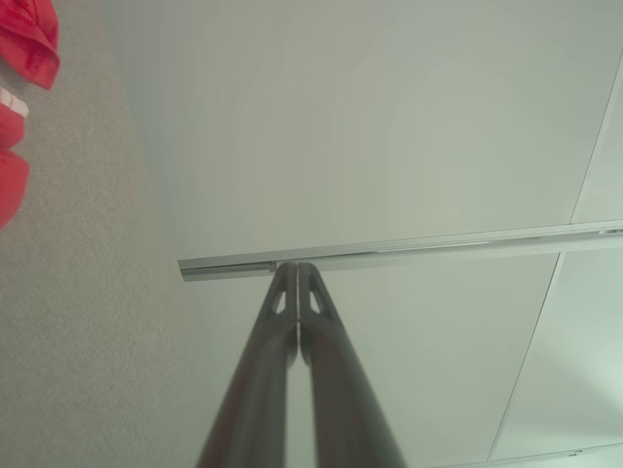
Let me know how far beyond the surface at [198, 123] the surface at [409, 288] sits along the viewing direction. In millimeters, please. Digits only.
Answer: 222
Please tell me the depth of the surface at [411, 345] as seen from the camera. In millimeters, please. Digits only.
Answer: 944
What's nearer the camera in this picture, the surface at [553, 335] or the surface at [135, 312]?
Answer: surface at [135, 312]
What depth would a depth sensor at the camera report for the surface at [71, 38]? In millimeters, please. Digits only.
Answer: 261
